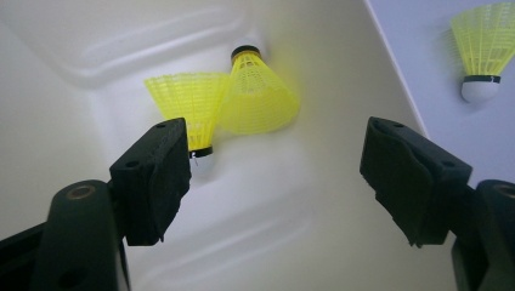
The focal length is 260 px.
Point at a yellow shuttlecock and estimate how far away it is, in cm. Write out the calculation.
Pixel: (260, 104)
Edge pixels: (229, 86), (298, 100)
Size in the image = √((298 - 229)² + (100 - 86)²) = 70 px
True size ≈ 5.6 cm
Depth = focal length · true size / size in the image = 260 · 5.6 / 70 = 20.8 cm
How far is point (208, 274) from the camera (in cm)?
21.6
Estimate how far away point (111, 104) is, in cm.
23.1
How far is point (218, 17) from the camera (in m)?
0.251
